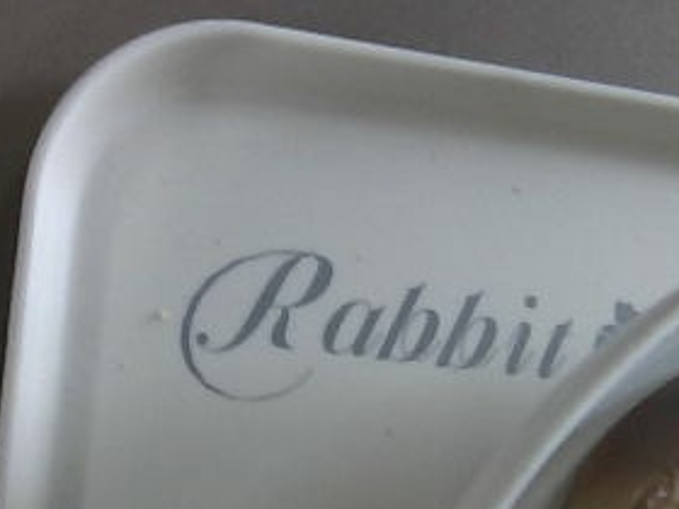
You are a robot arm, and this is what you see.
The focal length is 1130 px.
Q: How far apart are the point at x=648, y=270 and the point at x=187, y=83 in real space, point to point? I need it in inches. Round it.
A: 4
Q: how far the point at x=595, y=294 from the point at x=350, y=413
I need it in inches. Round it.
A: 2
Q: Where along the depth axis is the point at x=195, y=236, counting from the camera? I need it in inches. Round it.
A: 8
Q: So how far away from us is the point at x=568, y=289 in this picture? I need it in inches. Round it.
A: 9
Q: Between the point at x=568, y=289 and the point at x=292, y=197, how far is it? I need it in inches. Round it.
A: 2
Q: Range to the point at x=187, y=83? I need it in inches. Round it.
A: 8
